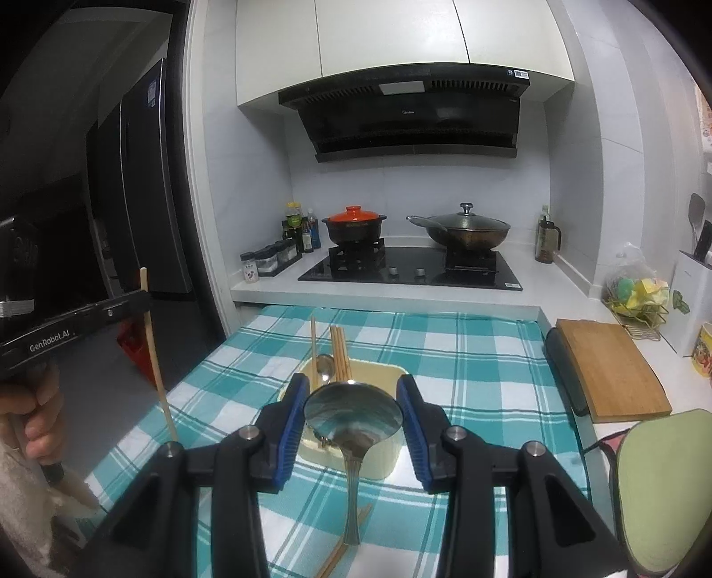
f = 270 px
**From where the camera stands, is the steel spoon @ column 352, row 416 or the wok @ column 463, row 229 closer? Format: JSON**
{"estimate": "steel spoon"}

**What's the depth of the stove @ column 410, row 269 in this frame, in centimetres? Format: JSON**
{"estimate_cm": 93.1}

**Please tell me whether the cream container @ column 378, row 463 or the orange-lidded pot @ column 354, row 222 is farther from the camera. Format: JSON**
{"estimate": "orange-lidded pot"}

